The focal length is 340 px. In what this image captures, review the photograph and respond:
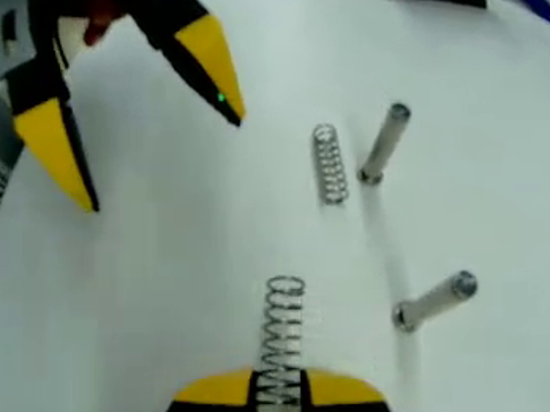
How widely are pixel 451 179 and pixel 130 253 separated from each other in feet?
0.689

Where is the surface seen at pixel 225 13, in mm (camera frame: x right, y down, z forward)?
(-52, -202, 304)

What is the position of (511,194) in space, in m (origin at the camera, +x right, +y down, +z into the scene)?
(0.180, -0.010, 0.208)

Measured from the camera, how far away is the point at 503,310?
0.162 m

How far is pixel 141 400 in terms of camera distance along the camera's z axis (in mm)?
129

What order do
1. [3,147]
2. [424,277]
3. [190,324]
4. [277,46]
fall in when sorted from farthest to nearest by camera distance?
[277,46], [3,147], [424,277], [190,324]

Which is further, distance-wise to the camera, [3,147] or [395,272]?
[3,147]

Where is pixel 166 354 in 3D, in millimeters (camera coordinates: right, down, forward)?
(-52, 71, 142)

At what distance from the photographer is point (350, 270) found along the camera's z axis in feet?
0.561

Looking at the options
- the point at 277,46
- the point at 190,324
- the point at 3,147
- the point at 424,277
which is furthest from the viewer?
the point at 277,46

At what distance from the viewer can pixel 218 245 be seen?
0.570 ft

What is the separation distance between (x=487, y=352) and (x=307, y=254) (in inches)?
4.78

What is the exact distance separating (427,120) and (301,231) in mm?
145

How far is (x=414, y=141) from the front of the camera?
8.85 inches

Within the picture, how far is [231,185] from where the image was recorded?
19.3cm

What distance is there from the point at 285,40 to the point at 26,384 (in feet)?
1.071

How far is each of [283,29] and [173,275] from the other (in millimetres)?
251

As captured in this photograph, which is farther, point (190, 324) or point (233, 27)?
point (233, 27)

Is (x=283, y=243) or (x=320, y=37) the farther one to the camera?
(x=320, y=37)

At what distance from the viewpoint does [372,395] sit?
0.079 m

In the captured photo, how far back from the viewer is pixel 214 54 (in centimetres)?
12.4

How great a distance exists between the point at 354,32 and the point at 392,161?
0.172 m

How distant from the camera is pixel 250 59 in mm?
260
